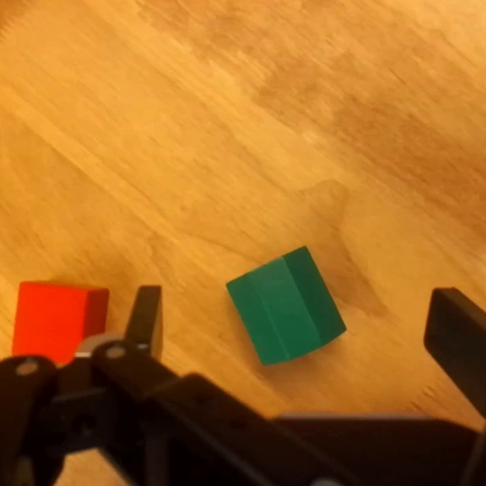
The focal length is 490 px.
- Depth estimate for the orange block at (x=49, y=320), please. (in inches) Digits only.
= 8.5
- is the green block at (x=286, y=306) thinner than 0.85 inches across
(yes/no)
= No
